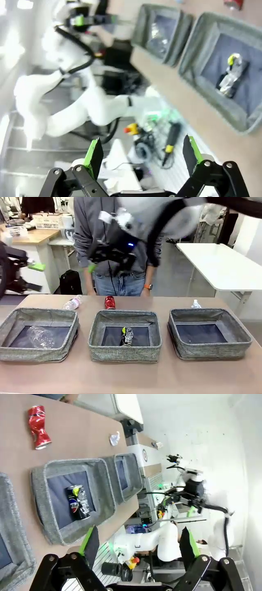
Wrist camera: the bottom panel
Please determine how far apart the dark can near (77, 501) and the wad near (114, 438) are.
452 mm
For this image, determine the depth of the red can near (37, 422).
318 mm
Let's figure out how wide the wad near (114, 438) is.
55 mm
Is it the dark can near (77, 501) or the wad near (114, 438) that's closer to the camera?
The dark can
